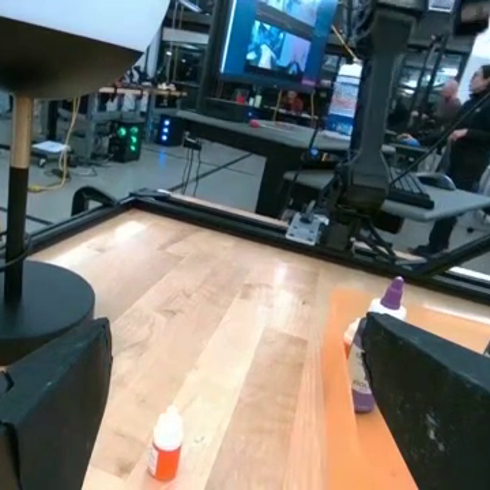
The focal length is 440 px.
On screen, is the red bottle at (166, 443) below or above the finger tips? Below.
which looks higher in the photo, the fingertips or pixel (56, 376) The fingertips.
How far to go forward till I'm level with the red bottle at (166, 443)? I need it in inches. 4.7 in.
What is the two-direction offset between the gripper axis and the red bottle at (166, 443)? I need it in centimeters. 2.7 cm to the left / 15.1 cm down.
